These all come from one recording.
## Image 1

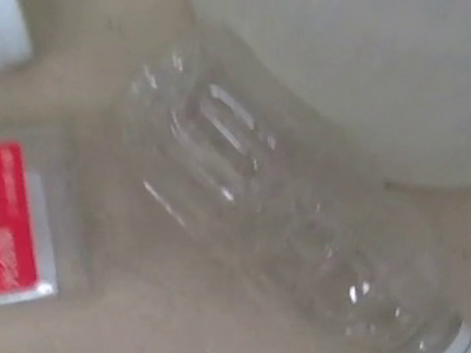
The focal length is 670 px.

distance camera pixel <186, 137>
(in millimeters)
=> 236mm.
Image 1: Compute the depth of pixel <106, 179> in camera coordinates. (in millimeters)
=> 274mm.
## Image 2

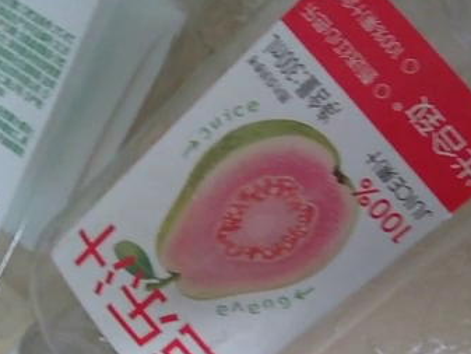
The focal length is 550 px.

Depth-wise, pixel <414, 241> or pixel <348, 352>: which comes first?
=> Pixel <414, 241>.
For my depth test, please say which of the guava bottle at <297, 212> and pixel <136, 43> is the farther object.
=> Pixel <136, 43>.
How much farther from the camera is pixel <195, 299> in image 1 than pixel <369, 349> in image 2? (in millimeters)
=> 116mm.
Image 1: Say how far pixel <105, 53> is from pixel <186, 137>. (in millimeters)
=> 77mm.
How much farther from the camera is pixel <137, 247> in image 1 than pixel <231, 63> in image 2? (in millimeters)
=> 154mm.
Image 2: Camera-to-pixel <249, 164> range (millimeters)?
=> 112mm.
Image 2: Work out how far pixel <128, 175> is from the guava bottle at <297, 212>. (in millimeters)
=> 39mm.
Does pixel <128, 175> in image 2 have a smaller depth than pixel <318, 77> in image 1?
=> Yes.
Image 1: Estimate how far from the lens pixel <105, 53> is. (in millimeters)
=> 289mm.
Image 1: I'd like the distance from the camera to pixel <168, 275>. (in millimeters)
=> 268mm.
